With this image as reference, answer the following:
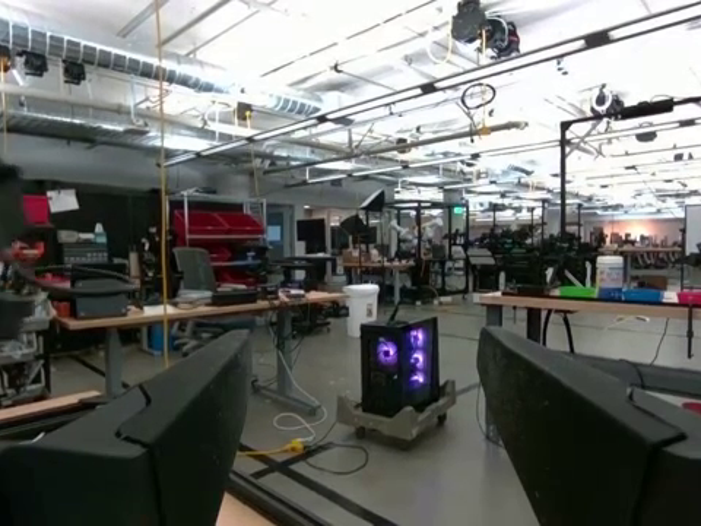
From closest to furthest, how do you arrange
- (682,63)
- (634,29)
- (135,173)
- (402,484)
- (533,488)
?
1. (533,488)
2. (402,484)
3. (634,29)
4. (682,63)
5. (135,173)

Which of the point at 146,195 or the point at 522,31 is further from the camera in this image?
the point at 146,195

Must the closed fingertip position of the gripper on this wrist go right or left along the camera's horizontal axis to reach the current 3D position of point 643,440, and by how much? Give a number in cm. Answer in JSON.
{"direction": "right", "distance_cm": 3.4}

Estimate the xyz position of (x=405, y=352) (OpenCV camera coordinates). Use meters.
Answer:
(0.270, 0.453, 2.405)

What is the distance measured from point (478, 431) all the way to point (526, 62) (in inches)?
102.38

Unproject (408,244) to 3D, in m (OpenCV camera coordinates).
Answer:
(0.574, -0.185, 4.856)

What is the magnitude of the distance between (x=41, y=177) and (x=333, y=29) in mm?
2950

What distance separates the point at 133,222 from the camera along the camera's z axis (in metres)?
4.295

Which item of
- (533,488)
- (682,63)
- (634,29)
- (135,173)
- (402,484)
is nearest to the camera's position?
(533,488)

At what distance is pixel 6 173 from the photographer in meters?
0.339

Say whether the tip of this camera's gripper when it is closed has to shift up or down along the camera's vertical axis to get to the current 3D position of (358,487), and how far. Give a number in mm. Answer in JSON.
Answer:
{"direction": "down", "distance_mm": 898}

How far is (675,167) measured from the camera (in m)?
4.167

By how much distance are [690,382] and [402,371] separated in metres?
1.146

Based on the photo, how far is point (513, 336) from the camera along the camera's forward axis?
0.324ft

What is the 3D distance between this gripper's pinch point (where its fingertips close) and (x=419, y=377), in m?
2.466

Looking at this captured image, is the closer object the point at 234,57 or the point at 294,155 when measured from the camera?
the point at 234,57

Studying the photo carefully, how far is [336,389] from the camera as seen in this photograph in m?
3.061

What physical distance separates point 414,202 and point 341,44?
1.759 m

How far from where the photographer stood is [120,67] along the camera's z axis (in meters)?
3.293

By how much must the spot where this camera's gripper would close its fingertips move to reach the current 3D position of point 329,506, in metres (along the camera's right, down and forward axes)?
(-0.086, 0.908, 1.676)

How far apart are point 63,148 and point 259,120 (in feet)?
6.150

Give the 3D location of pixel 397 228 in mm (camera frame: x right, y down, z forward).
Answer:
(468, -347, 4831)

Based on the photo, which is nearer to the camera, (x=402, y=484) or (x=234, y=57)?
(x=402, y=484)

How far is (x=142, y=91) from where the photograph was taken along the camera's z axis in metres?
4.028

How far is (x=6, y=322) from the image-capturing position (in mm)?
357

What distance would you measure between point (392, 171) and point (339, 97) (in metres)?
0.938

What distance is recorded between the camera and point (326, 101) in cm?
456.4
